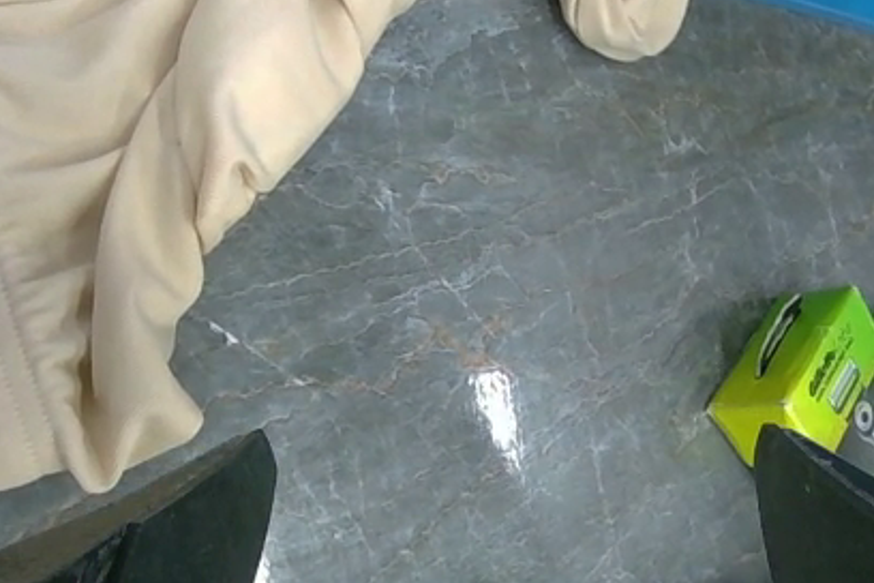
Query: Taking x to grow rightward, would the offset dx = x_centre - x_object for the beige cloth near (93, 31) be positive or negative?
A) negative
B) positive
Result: B)
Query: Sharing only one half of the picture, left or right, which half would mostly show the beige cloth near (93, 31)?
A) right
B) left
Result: B)
